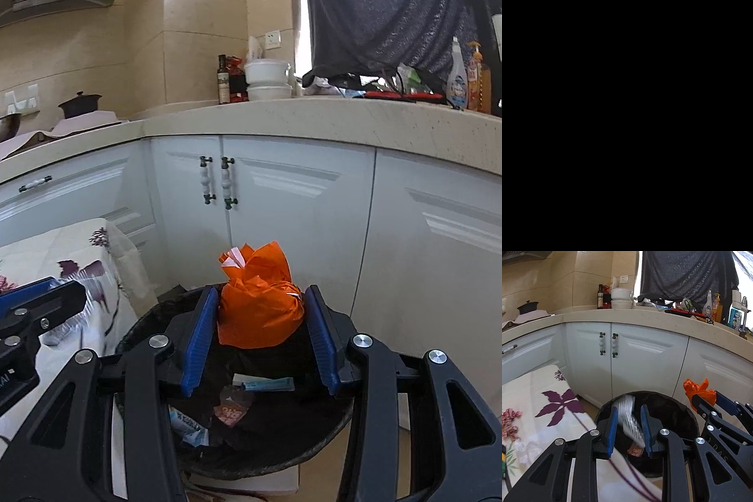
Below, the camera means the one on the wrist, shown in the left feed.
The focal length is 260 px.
**The crumpled orange plastic bag @ (x=257, y=306) width in cm? Number only.**
3.6

**Based on this photo, what's the distance between the small orange-and-white printed wrapper @ (x=230, y=410) and the blue-and-white printed wrapper @ (x=188, y=423) in cm? Number only.**
7.4

**Range to the small orange-and-white printed wrapper @ (x=230, y=410) in cm? Number only.**
29.8

